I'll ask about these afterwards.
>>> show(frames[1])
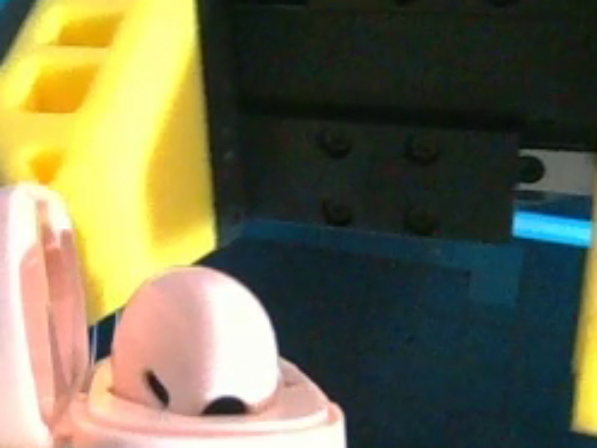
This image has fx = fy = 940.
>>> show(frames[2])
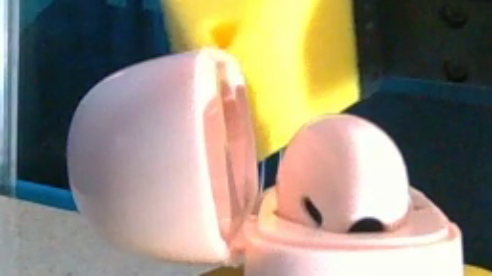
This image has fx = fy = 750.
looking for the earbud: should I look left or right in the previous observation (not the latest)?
left

